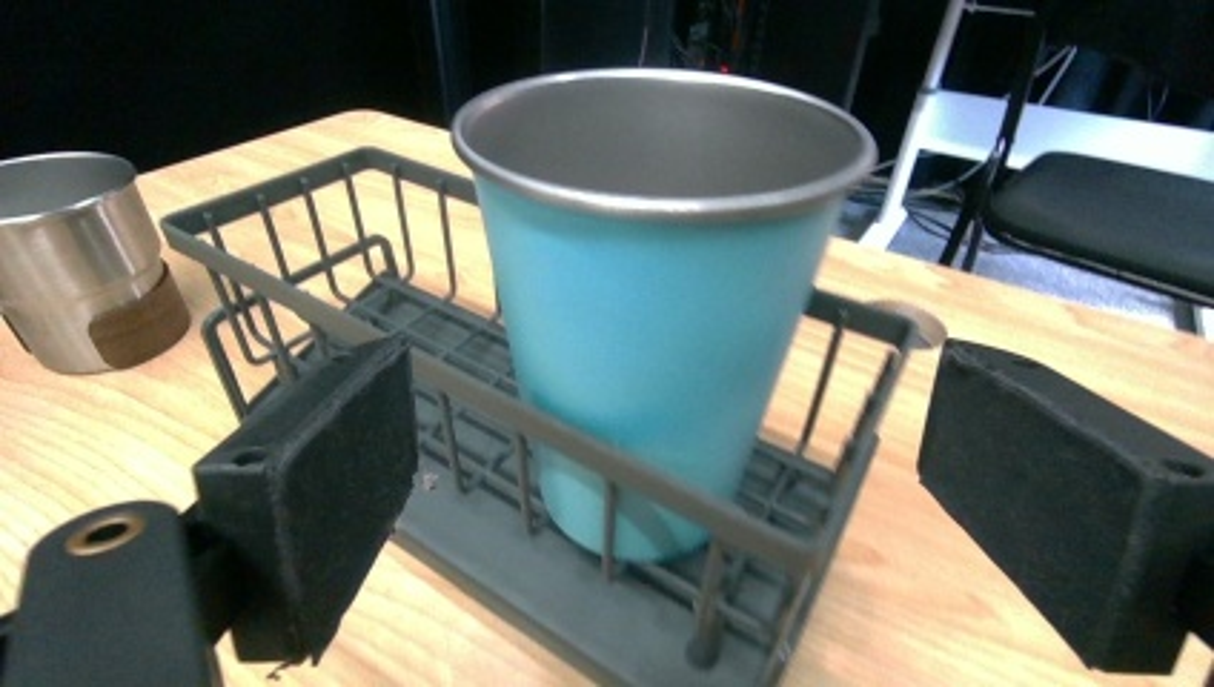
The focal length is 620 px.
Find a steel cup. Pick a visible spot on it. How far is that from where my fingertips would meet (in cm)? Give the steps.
Where the fingertips would meet: pixel (655, 379), depth ≈ 11.2 cm
Steel cup: pixel (78, 259), depth ≈ 26.7 cm
Forward = object depth − fingertip depth = 26.7 − 11.2 = 15.5 cm
Right of the fingertips ≈ -23.7 cm
Down from the fingertips ≈ -4.3 cm
Total distance = √(forward² + right² + down²) = √(15.5² + (-23.7)² + (-4.3)²) = 28.6 cm
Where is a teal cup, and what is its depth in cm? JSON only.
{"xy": [659, 301], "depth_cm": 11.2}
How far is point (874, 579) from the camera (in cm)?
22.1
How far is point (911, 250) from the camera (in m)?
1.679
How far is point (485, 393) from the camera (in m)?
0.149
